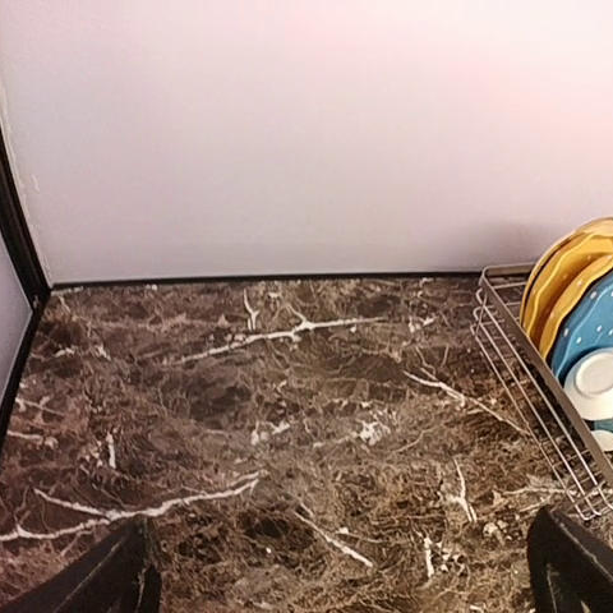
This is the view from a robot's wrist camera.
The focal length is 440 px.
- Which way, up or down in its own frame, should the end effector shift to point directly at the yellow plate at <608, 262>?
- down
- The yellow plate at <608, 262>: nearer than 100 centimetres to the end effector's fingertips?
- yes
